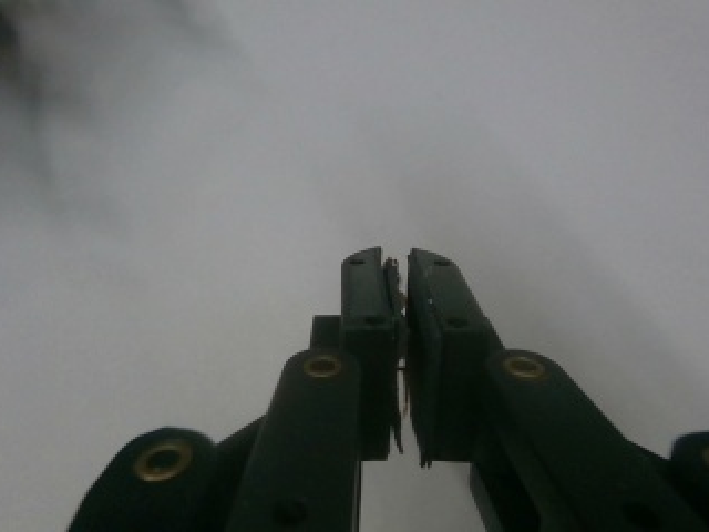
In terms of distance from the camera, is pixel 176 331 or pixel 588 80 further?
pixel 588 80

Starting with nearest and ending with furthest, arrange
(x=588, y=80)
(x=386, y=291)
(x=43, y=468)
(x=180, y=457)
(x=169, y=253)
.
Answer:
(x=180, y=457) → (x=386, y=291) → (x=43, y=468) → (x=169, y=253) → (x=588, y=80)

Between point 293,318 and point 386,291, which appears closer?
point 386,291

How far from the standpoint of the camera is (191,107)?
0.216 metres

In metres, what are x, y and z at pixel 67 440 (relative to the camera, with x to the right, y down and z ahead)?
(-0.092, 0.056, 0.152)

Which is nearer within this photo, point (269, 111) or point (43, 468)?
point (43, 468)

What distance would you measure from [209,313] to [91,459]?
58 mm

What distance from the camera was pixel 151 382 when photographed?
0.523 ft

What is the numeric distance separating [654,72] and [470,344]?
0.663 feet

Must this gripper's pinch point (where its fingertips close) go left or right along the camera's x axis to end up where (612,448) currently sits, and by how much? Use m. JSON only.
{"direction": "right", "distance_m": 0.022}

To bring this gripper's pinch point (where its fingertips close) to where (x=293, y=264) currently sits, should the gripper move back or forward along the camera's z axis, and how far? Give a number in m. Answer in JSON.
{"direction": "forward", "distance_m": 0.064}

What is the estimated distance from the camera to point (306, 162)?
0.198 metres

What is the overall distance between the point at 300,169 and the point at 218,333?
0.243ft

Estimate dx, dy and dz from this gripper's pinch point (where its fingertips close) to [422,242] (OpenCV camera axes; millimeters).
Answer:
(18, -15, 66)

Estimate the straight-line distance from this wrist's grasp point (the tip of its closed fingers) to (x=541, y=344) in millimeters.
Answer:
73

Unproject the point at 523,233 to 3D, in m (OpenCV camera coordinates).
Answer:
(0.062, -0.012, 0.177)

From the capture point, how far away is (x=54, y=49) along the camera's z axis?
240mm

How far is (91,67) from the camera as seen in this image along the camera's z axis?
233 millimetres

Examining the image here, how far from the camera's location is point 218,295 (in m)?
0.172

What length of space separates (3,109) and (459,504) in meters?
0.256

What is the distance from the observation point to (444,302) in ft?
0.272

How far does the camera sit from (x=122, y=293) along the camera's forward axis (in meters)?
0.175

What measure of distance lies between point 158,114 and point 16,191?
0.068 metres

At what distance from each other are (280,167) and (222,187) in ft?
0.081

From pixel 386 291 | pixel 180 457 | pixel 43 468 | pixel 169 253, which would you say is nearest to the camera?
pixel 180 457

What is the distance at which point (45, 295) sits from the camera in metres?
0.176

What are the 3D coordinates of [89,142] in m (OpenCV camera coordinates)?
(-0.117, -0.054, 0.210)
